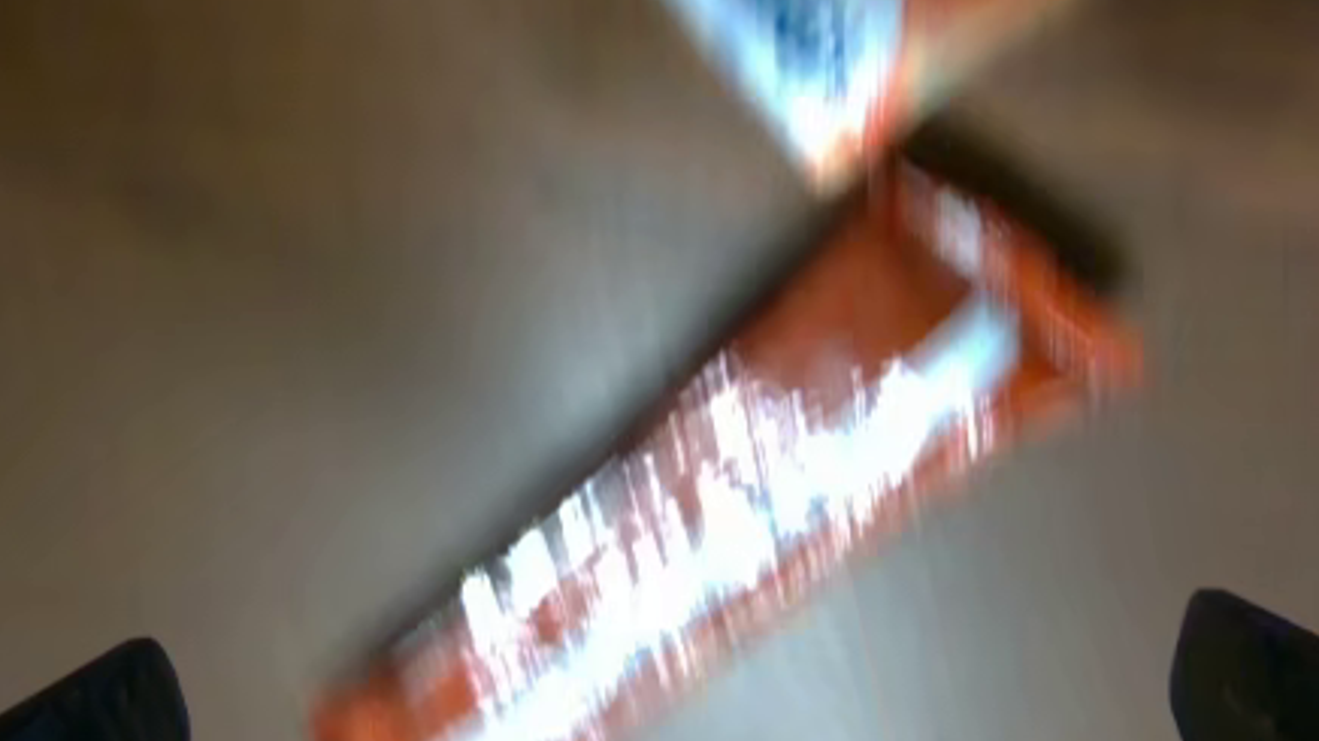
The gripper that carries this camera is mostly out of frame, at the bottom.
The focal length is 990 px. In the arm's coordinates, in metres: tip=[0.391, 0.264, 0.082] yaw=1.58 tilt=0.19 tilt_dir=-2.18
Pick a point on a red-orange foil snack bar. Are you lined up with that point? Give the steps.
Red-orange foil snack bar: pixel (924, 340)
Where the gripper would land: (723, 413)
Error right in the picture: about 0.030 m
Error up in the picture: about 0.019 m
Picture right, in the arm's axes = (cos(yaw), sin(yaw)) = (cos(1.58), sin(1.58)) = (-0.009, 1.000)
Picture up, in the arm's axes = (-sin(yaw), cos(yaw)) = (-1.000, -0.009)
Move = error right * picture right + error up * picture up = 0.030 * (-0.009, 1.000) + 0.019 * (-1.000, -0.009) = (-0.019, 0.030) m
Goal = tip + move = (0.391, 0.264) + (-0.019, 0.030) = (0.372, 0.294) m
Distance to move = sqrt((-0.019)^2 + 0.030^2) = 0.036 m
Lined up (within 0.02 m)? 0.036 >= 0.02, so no
